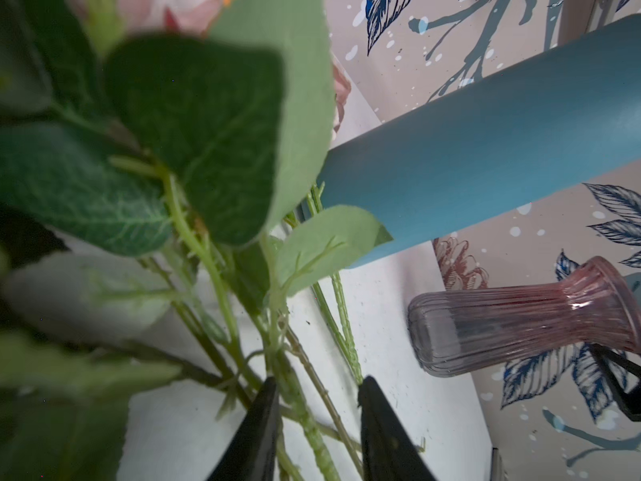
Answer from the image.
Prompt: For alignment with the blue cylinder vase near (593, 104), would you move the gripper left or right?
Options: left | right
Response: right

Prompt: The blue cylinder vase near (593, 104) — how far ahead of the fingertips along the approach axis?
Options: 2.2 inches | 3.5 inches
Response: 3.5 inches

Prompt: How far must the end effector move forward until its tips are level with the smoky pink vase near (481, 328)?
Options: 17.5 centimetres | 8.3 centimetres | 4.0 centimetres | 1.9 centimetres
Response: 17.5 centimetres

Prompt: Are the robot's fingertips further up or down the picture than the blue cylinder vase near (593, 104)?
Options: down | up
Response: down

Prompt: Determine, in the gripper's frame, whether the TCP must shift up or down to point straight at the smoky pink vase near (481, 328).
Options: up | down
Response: down

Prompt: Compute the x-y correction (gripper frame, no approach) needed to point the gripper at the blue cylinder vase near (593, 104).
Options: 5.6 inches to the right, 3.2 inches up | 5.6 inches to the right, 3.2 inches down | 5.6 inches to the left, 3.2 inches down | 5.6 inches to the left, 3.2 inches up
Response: 5.6 inches to the right, 3.2 inches up

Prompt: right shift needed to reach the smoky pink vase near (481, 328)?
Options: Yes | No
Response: Yes

